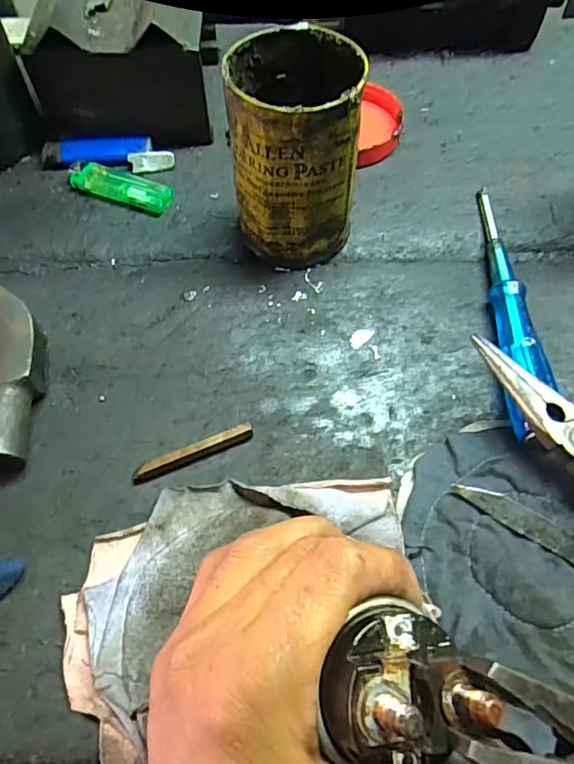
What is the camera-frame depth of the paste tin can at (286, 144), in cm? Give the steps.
Edge pixels: (298, 23), (298, 268)
True size across the line of sight ≈ 14.8 cm
Apparent size = 268 - 23 = 245 px
Focal length ≈ 550 px
Distance = focal length × true size / apparent size = 550 × 14.8 / 245 = 33.2 cm
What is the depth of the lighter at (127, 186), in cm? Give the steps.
Edge pixels: (69, 172), (170, 205)
True size across the line of sight ≈ 7.6 cm
Apparent size = √((170 - 69)² + (205 - 172)²) = 106 px
Distance = focal length × true size / apparent size = 550 × 7.6 / 106 = 39.4 cm
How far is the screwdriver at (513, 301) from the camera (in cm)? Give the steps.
Edge pixels: (485, 189), (528, 439)
True size across the line of sight ≈ 15.5 cm
Apparent size = √((528 - 485)² + (439 - 189)²) = 254 px
Distance = focal length × true size / apparent size = 550 × 15.5 / 254 = 33.6 cm
